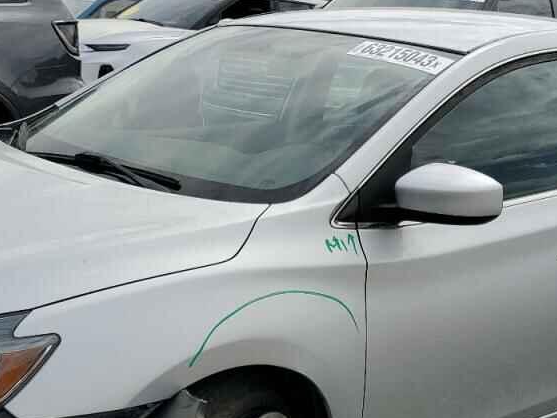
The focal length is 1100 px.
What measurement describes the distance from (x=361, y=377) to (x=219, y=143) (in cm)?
86

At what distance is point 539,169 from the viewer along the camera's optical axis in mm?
3676

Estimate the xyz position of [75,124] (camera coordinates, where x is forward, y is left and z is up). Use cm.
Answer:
(380, 70, 29)

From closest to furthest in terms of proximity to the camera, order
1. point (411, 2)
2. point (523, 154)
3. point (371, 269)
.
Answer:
point (371, 269) → point (523, 154) → point (411, 2)

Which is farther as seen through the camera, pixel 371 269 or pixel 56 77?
pixel 56 77

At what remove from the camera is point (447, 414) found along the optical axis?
3344mm

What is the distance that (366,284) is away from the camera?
3037mm

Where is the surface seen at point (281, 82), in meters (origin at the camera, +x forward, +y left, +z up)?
(3.63, -0.01, 0.41)

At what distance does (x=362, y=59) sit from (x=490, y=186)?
2.59ft

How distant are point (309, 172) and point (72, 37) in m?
4.00

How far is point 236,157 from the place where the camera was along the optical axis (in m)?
3.28

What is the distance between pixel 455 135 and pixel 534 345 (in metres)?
0.74

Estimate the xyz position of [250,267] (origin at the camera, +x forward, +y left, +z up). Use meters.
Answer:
(2.79, 0.07, -0.15)

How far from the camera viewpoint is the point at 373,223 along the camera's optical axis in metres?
3.10

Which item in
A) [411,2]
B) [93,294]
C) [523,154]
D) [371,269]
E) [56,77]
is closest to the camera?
[93,294]

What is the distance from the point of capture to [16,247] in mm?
2666

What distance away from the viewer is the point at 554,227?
11.8 feet

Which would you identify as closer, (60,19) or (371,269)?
(371,269)

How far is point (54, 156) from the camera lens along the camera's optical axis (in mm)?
3484

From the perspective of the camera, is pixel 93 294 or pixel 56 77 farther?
pixel 56 77

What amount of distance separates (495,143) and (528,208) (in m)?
0.24

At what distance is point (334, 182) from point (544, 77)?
1.08 m

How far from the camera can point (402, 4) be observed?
28.0ft
